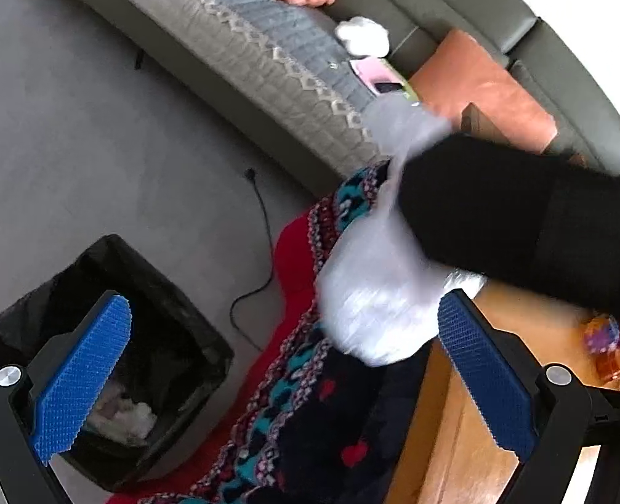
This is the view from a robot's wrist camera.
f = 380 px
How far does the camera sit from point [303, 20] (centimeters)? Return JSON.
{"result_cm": 100.3}
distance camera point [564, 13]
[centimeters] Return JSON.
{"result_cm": 104.8}
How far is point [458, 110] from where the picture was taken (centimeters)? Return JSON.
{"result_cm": 113.3}
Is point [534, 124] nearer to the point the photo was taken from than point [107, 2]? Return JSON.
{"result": false}
